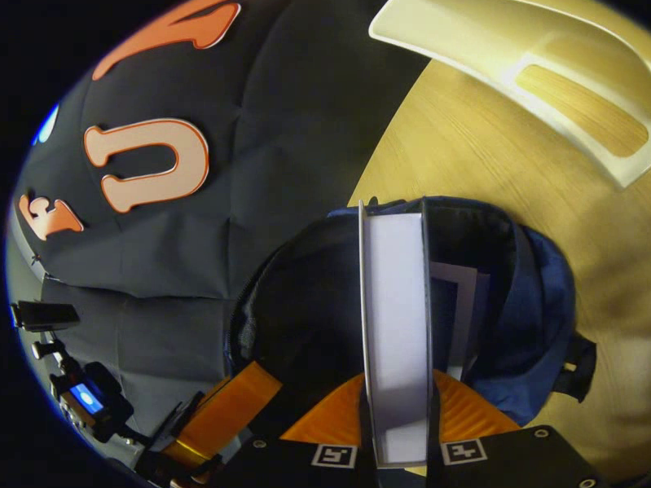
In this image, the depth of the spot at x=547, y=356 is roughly 130 mm.
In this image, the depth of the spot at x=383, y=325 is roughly 107 mm.
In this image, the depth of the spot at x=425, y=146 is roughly 379 mm.
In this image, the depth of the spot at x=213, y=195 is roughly 581 mm.
